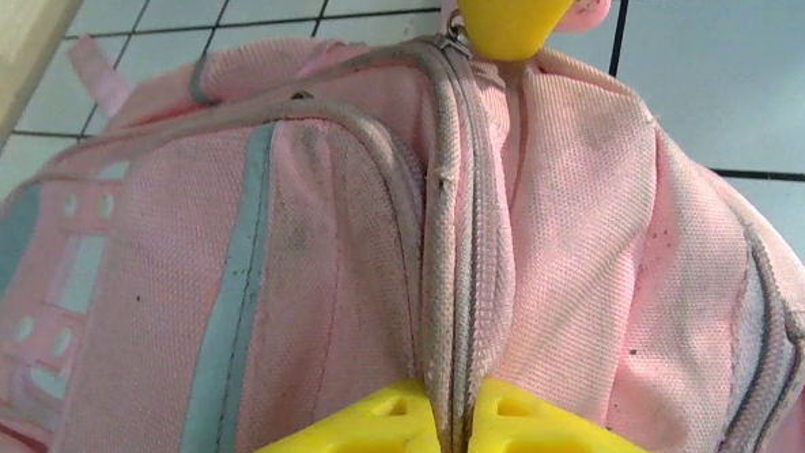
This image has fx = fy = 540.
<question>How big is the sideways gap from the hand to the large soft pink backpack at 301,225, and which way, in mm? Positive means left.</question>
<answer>+32</answer>
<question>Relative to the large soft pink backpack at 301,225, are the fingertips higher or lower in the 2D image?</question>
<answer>lower</answer>
